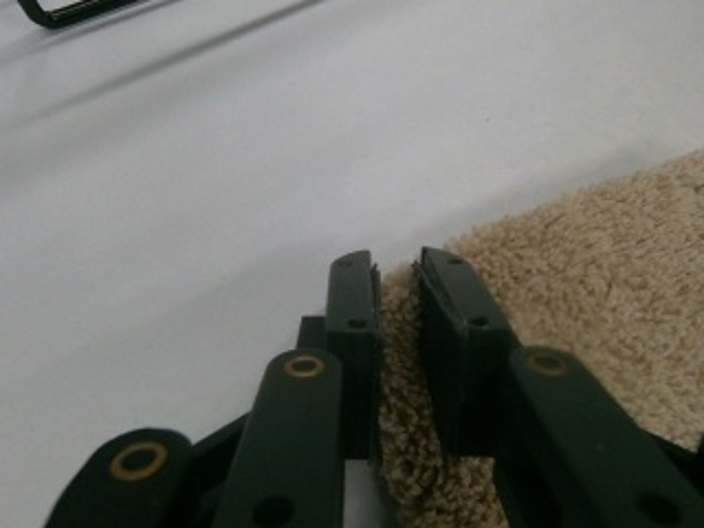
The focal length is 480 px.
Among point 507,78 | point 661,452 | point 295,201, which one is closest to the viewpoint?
point 661,452

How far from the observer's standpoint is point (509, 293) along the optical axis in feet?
0.323

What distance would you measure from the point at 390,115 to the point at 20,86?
0.100 meters

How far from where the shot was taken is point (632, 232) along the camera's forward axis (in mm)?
107

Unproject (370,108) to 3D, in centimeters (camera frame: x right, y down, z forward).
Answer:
(0.5, -4.6, 14.0)

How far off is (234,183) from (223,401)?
0.055 metres

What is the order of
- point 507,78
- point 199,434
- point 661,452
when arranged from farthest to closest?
point 507,78, point 199,434, point 661,452

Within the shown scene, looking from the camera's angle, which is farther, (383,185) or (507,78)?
(507,78)

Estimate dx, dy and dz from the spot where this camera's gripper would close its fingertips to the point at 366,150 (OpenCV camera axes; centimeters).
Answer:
(-0.4, -3.9, 2.1)

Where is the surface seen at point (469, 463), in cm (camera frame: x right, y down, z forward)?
(2.0, 3.5, 8.3)

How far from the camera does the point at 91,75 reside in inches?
5.05

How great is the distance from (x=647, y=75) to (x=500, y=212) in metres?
0.086

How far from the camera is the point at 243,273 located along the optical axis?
0.379 feet

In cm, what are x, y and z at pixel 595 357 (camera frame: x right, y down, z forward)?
(4.9, 1.9, 9.6)

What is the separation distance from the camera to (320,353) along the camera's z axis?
0.228ft

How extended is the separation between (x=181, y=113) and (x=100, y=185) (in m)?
0.029

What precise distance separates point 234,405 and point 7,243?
65mm

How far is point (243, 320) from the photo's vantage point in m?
0.111

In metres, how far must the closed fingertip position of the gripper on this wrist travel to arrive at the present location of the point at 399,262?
0.013

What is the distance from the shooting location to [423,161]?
0.137 m

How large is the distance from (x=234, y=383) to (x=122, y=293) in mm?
33

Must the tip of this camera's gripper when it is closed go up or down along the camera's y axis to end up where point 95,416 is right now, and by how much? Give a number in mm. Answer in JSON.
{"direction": "down", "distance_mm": 24}

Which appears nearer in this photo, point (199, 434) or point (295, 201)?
point (199, 434)

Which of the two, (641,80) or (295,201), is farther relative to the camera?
(641,80)

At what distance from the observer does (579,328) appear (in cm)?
9.8

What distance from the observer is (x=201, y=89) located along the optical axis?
133 millimetres

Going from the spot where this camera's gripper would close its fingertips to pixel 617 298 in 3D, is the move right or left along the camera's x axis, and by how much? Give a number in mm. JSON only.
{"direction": "right", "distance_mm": 48}
